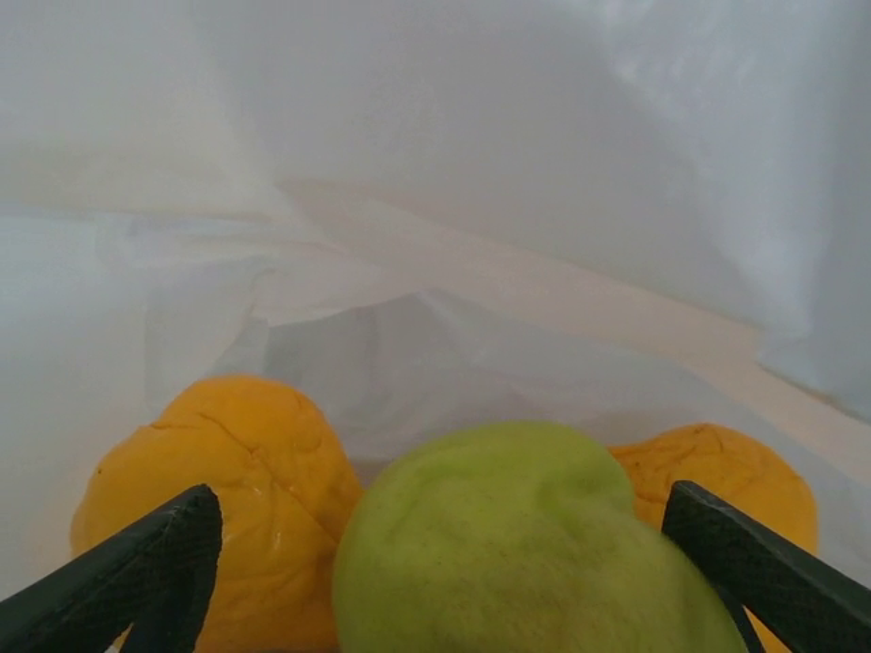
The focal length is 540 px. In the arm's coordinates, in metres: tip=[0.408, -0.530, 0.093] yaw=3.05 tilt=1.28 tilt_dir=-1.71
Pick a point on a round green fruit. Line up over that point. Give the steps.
Round green fruit: at (531, 546)
Where the gripper would land: (441, 512)
Gap right in the picture ≈ 0.013 m
Gap up in the picture ≈ -0.010 m
Picture right, in the arm's axes = (cos(yaw), sin(yaw)) = (cos(3.05), sin(3.05)) = (-0.996, 0.091)
Picture up, in the arm's axes = (-sin(yaw), cos(yaw)) = (-0.091, -0.996)
Move = gap right × picture right + gap up × picture up = 0.013 × (-0.996, 0.091) + (-0.010) × (-0.091, -0.996) = (-0.012, 0.011) m
Goal = tip + move = (0.408, -0.530) + (-0.012, 0.011) = (0.396, -0.519) m
Length of the move = √((-0.012)² + 0.011²) = 0.016 m
Lined up to begin with (within 0.02 m)? 0.016 < 0.02, so yes
